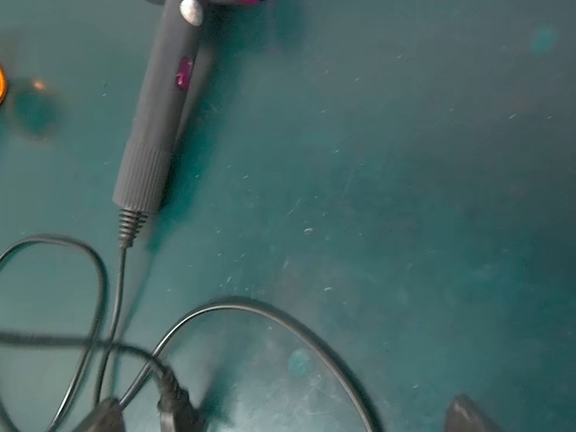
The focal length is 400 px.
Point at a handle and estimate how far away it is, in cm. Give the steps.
Location: (144, 170)
Edges: (140, 93), (184, 103)
Size in pixels = sqrt((184 - 140)**2 + (103 - 93)**2) = 45 px
Actual size ~ 3.3 cm
Distance from the camera = focal length * actual size / size in pixels = 400 * 3.3 / 45 = 29.3 cm
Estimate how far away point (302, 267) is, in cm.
25.4
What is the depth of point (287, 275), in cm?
25.7
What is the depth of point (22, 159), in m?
0.430
